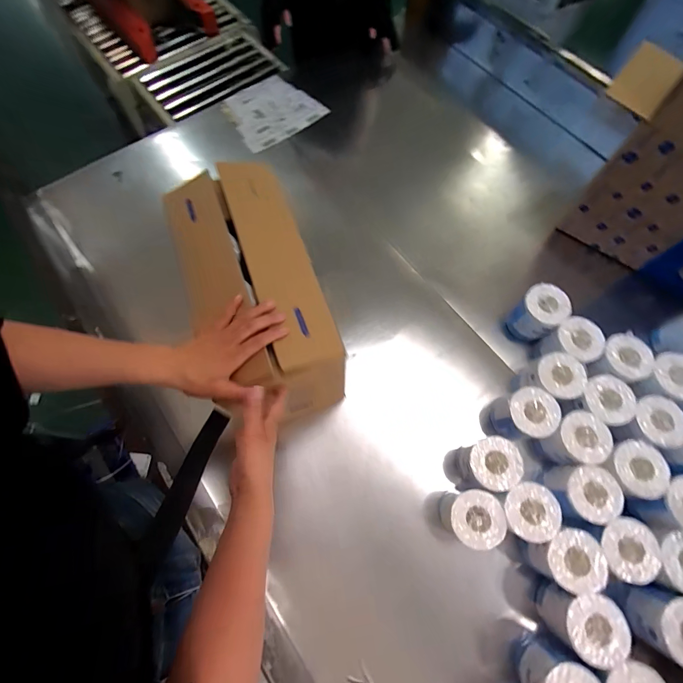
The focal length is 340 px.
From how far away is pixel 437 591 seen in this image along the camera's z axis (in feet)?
2.20

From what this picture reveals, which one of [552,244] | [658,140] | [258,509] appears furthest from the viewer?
[552,244]

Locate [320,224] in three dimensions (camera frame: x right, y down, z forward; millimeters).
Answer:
(-78, -426, 1255)

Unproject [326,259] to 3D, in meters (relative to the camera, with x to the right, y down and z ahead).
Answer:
(-0.059, -0.322, 1.360)

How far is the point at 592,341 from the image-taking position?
74.2 cm

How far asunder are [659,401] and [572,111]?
0.98 metres

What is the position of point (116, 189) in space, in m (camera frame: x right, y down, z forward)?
(-0.750, -0.505, 1.146)

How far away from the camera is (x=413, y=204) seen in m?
1.25

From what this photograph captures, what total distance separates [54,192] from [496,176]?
144.4 cm

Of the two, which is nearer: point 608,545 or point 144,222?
point 608,545

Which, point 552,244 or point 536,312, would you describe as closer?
point 536,312

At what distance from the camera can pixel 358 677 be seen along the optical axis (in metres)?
0.64

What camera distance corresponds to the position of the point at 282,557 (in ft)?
2.44

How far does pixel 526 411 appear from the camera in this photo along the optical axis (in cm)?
69.3

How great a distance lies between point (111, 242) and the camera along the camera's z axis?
131.0 centimetres

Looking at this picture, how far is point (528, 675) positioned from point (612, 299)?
954 mm

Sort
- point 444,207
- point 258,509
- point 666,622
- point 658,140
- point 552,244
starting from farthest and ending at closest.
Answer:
1. point 444,207
2. point 552,244
3. point 658,140
4. point 666,622
5. point 258,509

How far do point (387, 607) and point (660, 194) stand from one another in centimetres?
105.6

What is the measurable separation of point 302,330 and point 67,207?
1.21 metres

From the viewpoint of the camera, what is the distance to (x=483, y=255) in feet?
3.39

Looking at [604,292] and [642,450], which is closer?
[642,450]

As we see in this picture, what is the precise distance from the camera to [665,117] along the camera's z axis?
66.1cm

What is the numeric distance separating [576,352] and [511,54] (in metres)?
1.03
